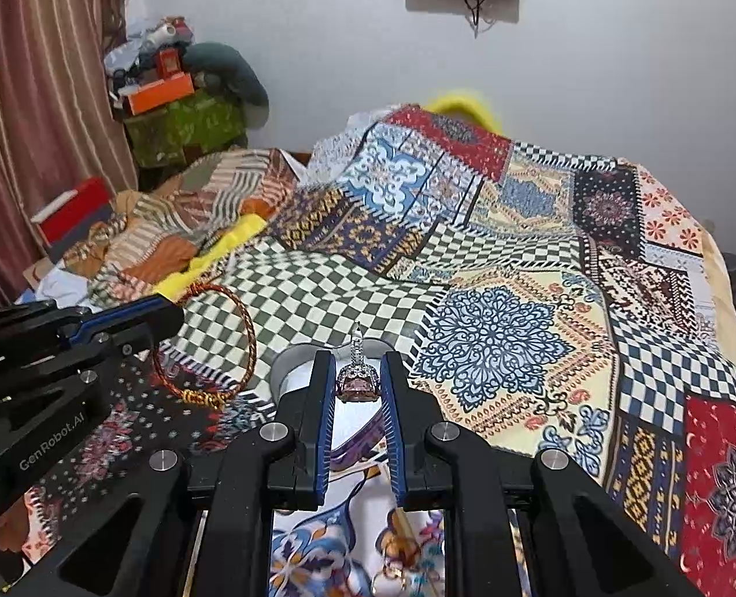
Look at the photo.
Query: Estimate how far from the lens the pink stone near (359, 382) is.
Result: roughly 126 millimetres
Query: How far away from the viewer does the surface at (248, 205) sit?
Result: roughly 859 millimetres
Query: Estimate the real-world distance between the pink stone near (359, 382) and the surface at (389, 338).
Result: roughly 183 millimetres
Query: Need to know if the surface at (276, 247) is further from the camera than the patchwork bedspread near (508, 333). (Y/N)
Result: Y
Query: Depth reading at the cluttered green box near (178, 125)?
Result: roughly 1188 millimetres
